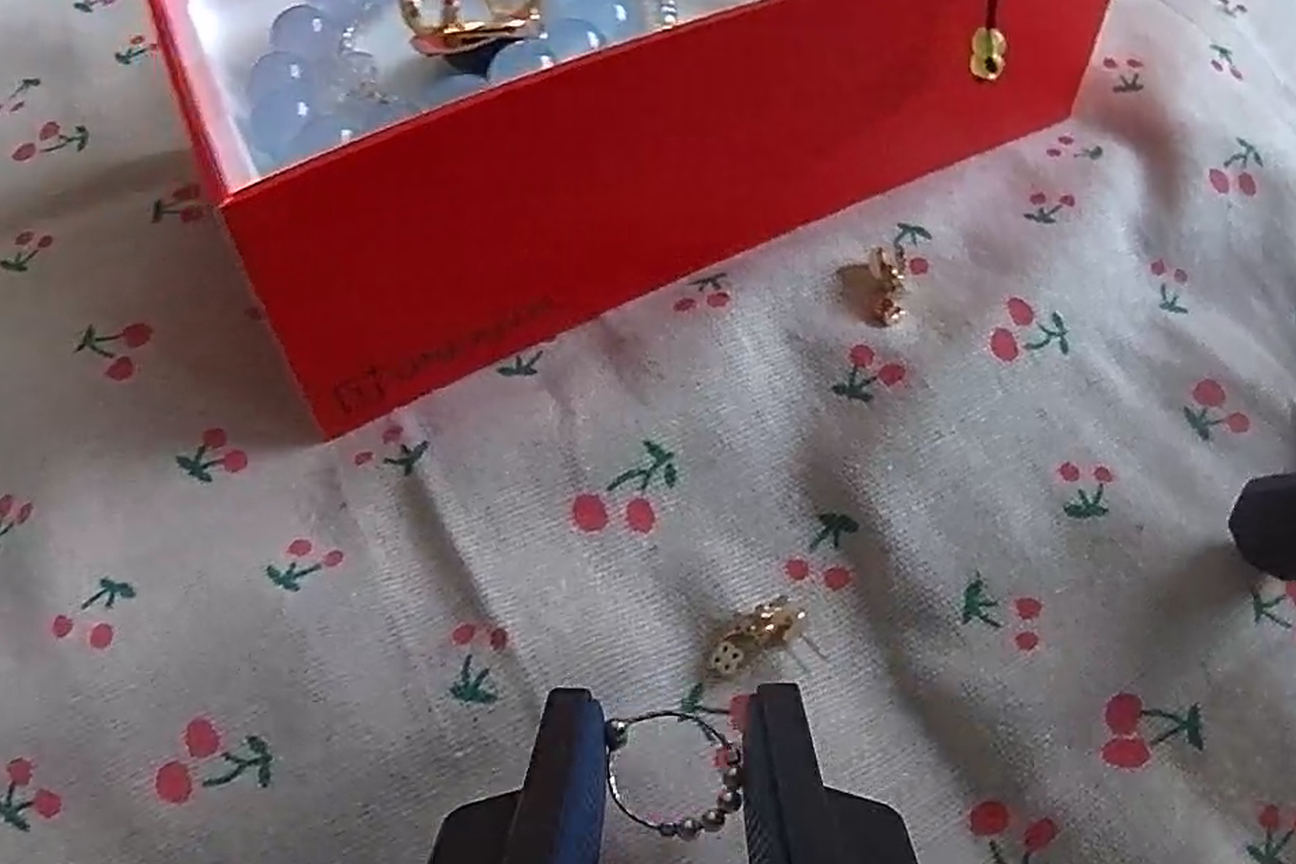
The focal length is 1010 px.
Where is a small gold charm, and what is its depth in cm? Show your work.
Location: (770, 621)
Endpoints: (704, 666), (798, 608)
Size in pixels = √((798 − 704)² + (666 − 608)²) = 110 px
Physical size ≈ 1.7 cm
Distance from the camera = focal length × physical size / size in pixels = 1010 × 1.7 / 110 = 15.6 cm
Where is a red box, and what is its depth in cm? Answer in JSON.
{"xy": [465, 232], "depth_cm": 14.8}
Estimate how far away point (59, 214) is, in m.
0.184
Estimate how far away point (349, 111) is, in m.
0.157
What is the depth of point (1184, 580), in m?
0.155
